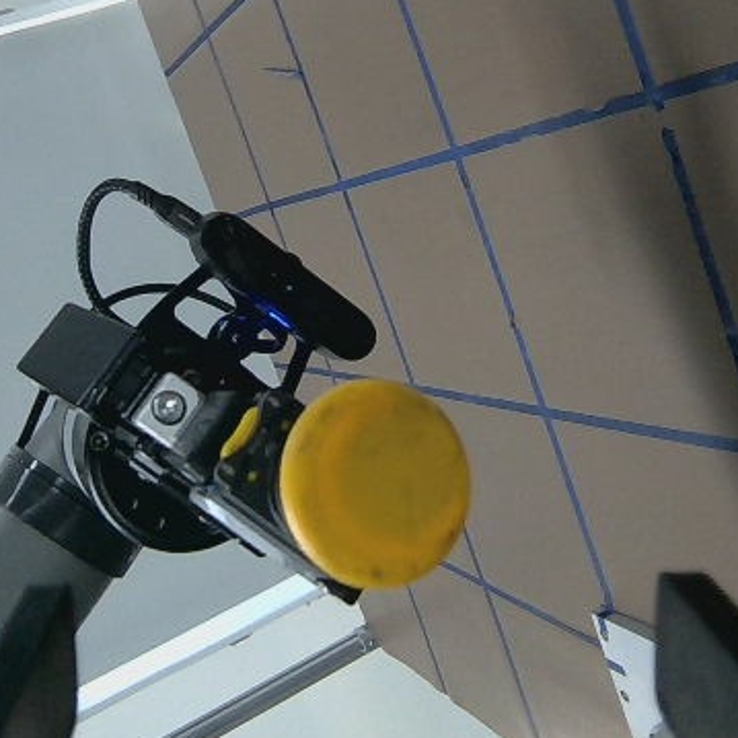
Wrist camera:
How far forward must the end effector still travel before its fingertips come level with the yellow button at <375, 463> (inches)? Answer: Estimated 4.1 inches.
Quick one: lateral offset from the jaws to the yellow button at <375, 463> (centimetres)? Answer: Probably 1.1 centimetres to the right.
